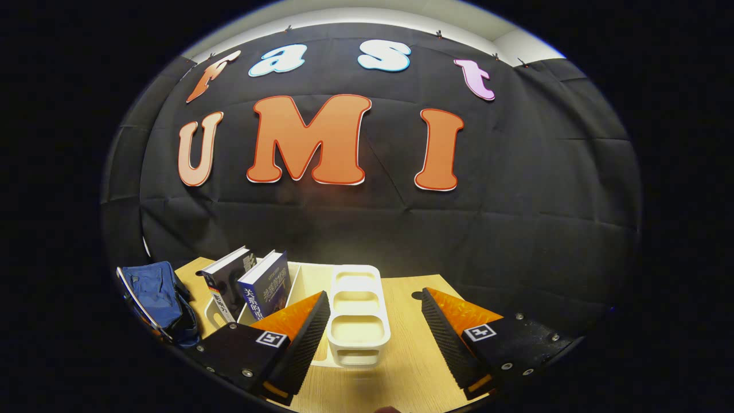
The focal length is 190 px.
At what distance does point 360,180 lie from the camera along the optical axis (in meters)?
0.540

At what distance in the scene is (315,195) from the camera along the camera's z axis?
0.539 meters

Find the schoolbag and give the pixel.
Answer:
[155,298]

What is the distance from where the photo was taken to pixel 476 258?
0.677 m

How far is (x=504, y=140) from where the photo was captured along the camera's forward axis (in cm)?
59.2

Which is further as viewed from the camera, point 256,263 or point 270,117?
point 270,117

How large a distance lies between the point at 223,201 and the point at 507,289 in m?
1.450

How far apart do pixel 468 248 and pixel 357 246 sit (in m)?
0.446

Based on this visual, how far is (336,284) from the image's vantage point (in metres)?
0.361

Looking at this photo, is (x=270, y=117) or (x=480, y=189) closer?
(x=270, y=117)

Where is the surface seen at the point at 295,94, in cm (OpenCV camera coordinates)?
(-23.7, -42.9, 45.6)

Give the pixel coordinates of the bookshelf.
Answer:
[359,321]

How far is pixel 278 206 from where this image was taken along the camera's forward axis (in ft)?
1.765

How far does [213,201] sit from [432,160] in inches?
31.21

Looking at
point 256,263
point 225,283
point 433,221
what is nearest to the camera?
point 225,283

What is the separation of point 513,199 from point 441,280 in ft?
1.710

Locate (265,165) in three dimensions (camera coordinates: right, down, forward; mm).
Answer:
(-317, -159, 492)

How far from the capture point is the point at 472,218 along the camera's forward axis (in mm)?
633

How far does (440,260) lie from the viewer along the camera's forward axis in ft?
2.154
